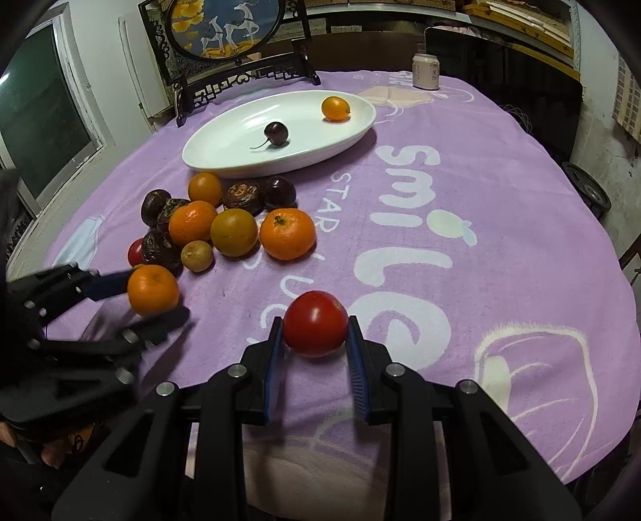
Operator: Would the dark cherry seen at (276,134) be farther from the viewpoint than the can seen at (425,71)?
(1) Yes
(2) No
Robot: 2
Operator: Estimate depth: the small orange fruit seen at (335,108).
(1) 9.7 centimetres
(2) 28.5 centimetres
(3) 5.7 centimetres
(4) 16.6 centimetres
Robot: 2
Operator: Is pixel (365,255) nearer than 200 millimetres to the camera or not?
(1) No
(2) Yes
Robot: 2
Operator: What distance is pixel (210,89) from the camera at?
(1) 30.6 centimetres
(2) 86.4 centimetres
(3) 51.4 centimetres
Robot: 3
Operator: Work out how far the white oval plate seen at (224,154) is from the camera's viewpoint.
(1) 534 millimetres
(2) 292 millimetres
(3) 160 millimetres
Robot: 2
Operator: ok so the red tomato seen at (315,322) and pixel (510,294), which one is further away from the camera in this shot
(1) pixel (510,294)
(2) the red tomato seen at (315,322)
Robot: 1
